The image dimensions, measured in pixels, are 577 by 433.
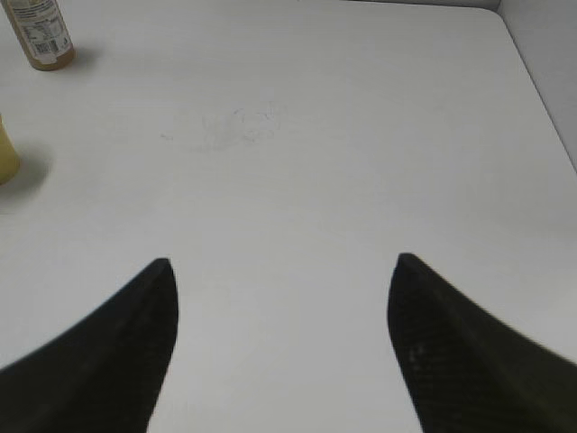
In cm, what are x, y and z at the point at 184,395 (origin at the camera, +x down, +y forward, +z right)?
(13.1, 29.9, -7.1)

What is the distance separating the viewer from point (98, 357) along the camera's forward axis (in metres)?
0.074

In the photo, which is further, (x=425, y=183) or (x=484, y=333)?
(x=425, y=183)

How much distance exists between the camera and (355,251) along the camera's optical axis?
37.2cm

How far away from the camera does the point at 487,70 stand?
53.4 cm

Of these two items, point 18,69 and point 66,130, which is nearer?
point 66,130

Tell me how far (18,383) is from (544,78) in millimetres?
579

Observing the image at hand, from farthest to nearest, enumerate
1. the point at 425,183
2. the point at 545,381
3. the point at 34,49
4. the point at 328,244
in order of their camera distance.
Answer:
the point at 34,49, the point at 425,183, the point at 328,244, the point at 545,381

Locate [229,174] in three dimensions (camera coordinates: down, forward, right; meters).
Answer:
(-0.024, 0.418, -0.058)

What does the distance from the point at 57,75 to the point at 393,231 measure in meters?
0.403

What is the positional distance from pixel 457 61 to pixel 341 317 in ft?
1.210

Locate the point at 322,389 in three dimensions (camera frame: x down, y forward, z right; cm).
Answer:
(12.9, 30.4, 2.2)

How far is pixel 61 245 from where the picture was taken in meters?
0.365

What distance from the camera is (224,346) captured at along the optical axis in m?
0.319

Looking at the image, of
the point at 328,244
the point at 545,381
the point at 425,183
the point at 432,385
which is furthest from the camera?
the point at 425,183

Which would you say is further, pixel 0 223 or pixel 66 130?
pixel 66 130

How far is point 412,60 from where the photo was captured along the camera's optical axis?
0.541 metres

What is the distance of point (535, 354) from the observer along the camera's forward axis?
75mm

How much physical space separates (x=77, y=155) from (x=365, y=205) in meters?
0.277

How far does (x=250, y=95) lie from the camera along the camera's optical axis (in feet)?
1.609

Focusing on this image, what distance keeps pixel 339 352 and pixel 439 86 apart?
1.106 ft

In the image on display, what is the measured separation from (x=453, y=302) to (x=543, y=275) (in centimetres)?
32.5

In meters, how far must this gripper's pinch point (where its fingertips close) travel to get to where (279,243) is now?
0.254

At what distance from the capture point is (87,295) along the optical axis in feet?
1.113

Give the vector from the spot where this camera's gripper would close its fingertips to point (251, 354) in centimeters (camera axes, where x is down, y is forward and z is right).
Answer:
(8.5, 19.6, -2.6)

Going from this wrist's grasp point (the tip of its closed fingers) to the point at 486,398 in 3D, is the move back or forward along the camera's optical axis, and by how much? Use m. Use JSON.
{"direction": "back", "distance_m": 0.050}

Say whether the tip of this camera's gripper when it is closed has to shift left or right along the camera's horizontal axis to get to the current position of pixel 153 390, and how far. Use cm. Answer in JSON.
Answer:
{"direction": "left", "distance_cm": 3.0}
